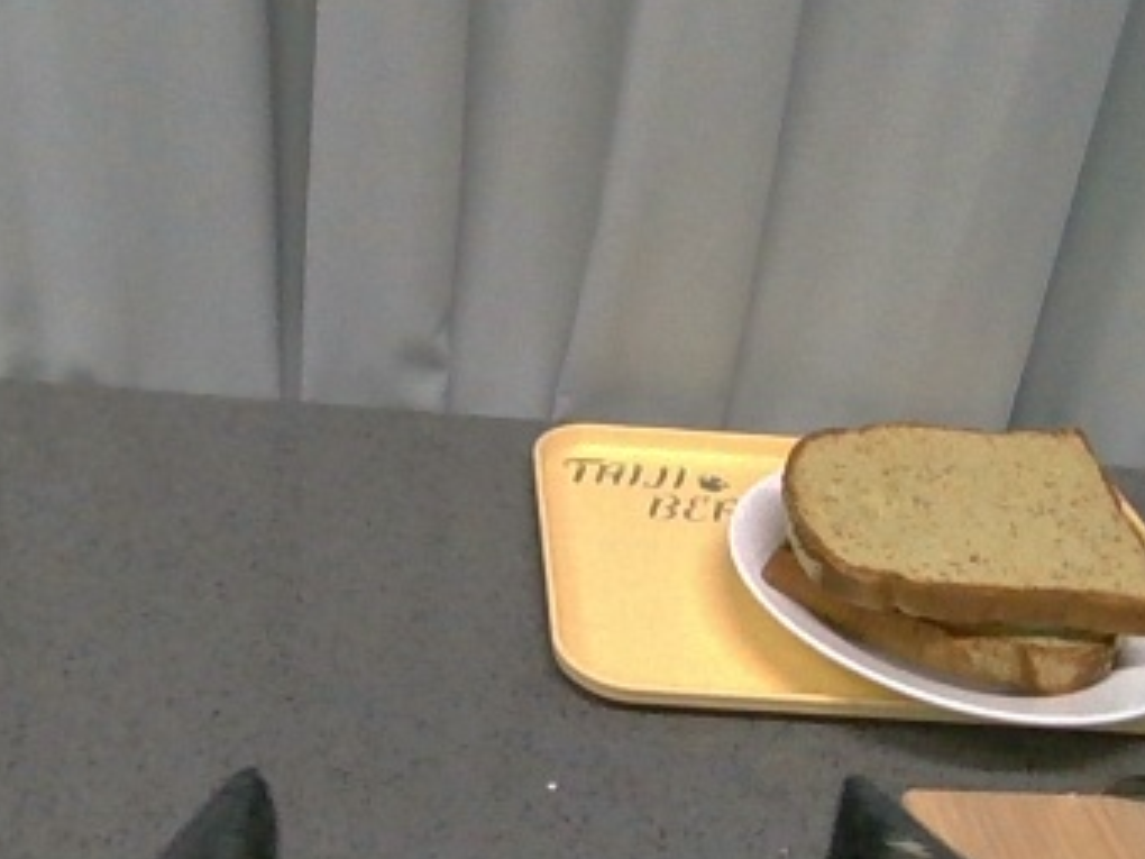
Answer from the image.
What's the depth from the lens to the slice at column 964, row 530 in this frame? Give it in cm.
55.0 cm
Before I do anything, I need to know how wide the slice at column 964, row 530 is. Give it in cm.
14.5 cm
